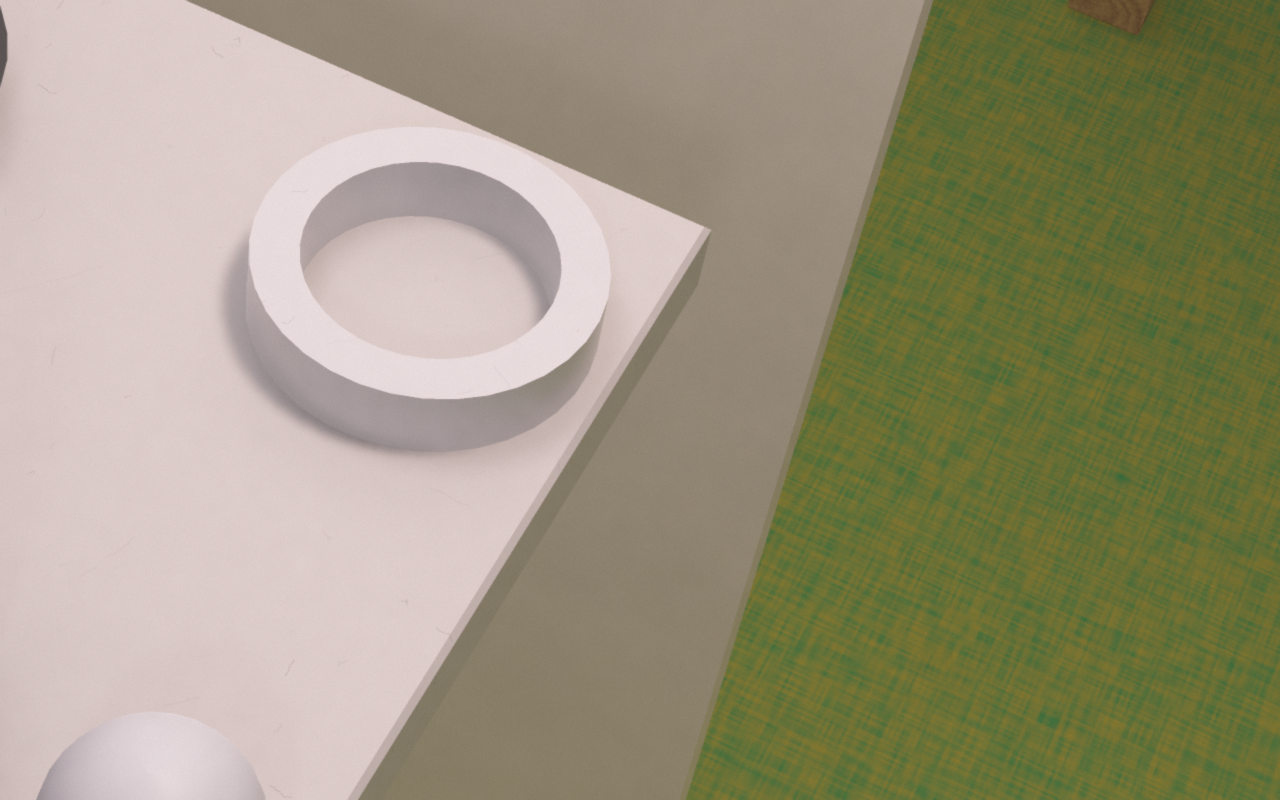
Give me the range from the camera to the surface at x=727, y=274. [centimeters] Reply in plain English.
It's about 118.6 cm away.
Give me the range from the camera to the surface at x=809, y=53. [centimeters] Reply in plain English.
It's about 108.1 cm away.
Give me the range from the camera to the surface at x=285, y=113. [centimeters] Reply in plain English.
It's about 87.1 cm away.
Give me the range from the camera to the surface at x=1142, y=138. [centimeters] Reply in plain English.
It's about 214.3 cm away.
